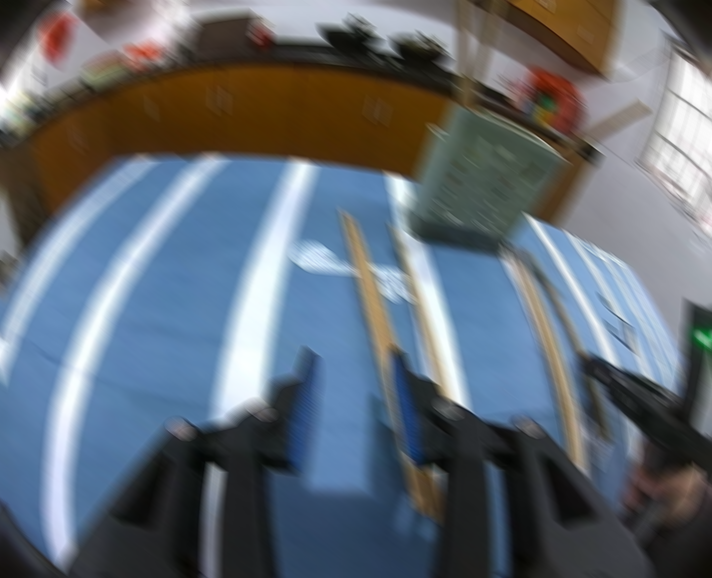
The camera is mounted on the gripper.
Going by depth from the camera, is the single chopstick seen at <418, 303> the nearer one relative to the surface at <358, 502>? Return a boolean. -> false
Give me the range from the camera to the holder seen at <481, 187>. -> ~23.5 cm
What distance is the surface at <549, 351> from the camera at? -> ~21.0 cm
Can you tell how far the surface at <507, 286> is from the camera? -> ~26.6 cm
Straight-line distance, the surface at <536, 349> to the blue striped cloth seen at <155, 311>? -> ~32.4 cm
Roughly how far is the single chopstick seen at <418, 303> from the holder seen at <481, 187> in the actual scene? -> ~13.2 cm
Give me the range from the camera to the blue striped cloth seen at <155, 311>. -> ~16.4 cm
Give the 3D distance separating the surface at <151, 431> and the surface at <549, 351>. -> ~32.2 cm
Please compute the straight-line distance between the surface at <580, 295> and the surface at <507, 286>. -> ~16.0 cm
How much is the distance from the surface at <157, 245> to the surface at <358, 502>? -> ~25.7 cm
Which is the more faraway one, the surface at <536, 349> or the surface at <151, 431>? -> the surface at <536, 349>
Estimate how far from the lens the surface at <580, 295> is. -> ~29.7 cm
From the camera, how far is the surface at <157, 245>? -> ~20.4 cm
